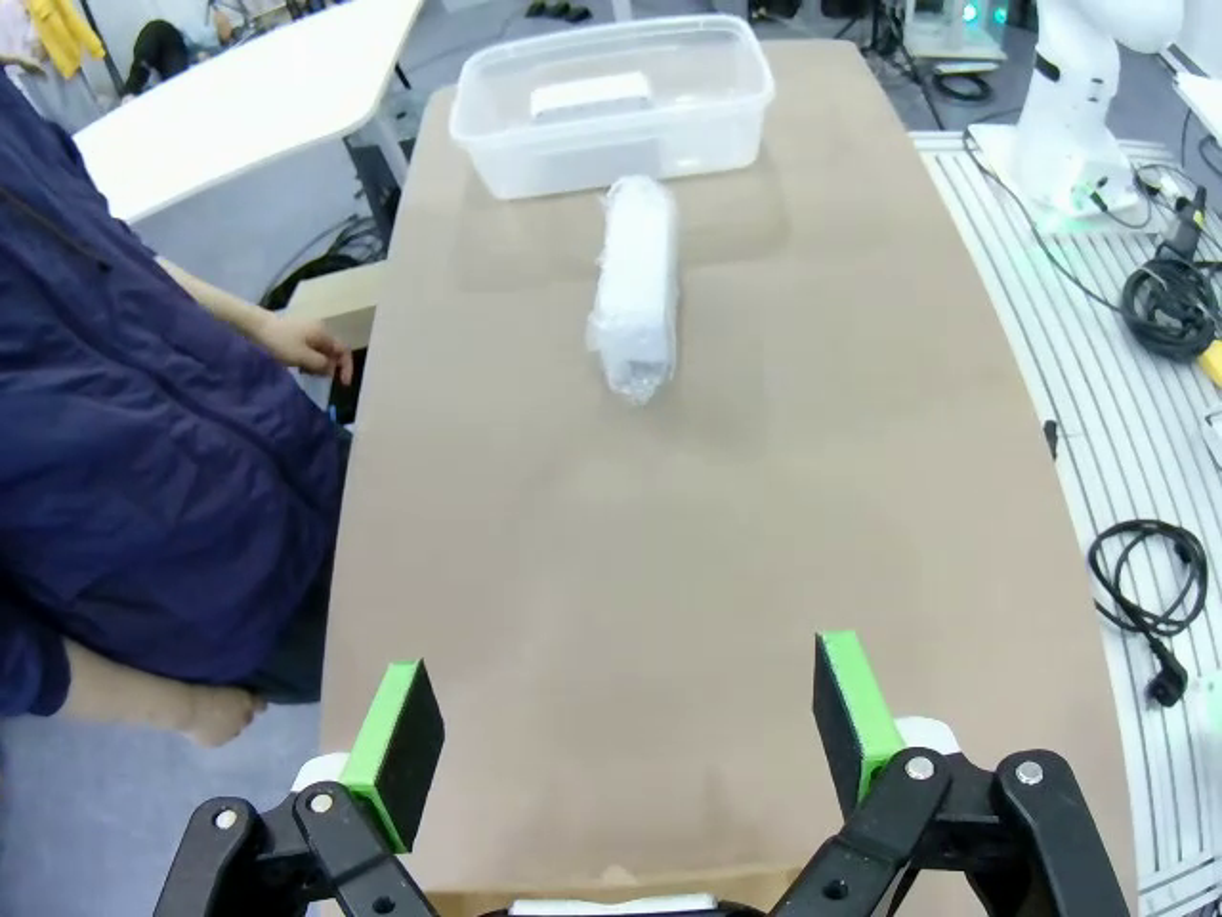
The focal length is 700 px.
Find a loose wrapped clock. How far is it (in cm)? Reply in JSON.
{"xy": [634, 285], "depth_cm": 52.9}
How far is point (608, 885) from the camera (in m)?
0.39
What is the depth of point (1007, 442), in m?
0.51
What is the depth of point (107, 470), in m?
0.45
